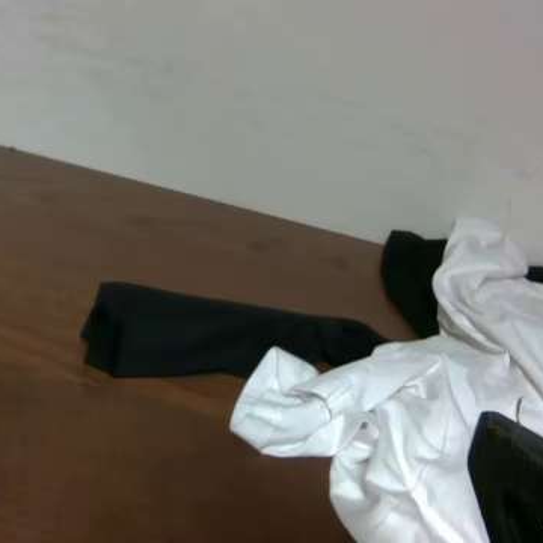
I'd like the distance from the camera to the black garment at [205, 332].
around 360 mm

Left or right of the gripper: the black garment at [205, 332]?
left

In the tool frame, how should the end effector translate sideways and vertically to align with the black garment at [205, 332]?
left by 19 mm; down by 121 mm

